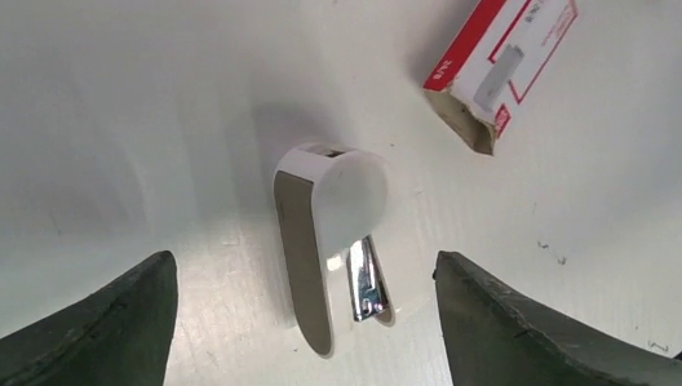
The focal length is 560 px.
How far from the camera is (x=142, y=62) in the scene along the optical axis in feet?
0.484

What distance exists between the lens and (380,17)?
0.183m

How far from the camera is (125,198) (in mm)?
152

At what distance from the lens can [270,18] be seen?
6.45 inches

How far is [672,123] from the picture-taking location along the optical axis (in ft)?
0.918

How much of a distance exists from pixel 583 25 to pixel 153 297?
202 millimetres

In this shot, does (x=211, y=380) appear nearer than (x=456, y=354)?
No

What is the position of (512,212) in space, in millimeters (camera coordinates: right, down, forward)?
(70, 8, 233)

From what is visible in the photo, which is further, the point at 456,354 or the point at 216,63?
the point at 216,63

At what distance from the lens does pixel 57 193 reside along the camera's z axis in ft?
0.467

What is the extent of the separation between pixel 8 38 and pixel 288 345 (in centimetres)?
12.3

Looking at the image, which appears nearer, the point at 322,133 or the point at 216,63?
the point at 216,63

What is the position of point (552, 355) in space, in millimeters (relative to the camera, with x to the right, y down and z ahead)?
(30, 23, 81)

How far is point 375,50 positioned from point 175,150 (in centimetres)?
7.3

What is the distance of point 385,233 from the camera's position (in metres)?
0.201

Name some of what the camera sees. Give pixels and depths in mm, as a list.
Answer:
- stapler (327,211): 158 mm

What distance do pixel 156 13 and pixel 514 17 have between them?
0.116 m

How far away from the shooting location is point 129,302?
0.107m
